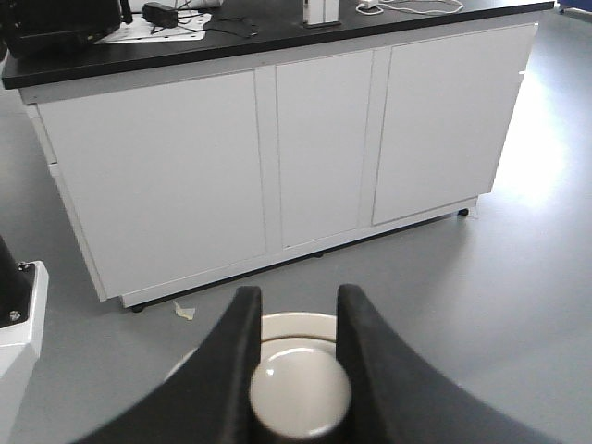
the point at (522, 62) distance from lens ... 150.1 cm
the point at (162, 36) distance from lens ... 117.1 cm
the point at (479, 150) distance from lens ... 164.9 cm
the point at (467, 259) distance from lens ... 165.1 cm
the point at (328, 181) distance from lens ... 146.8 cm
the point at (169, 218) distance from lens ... 132.0 cm
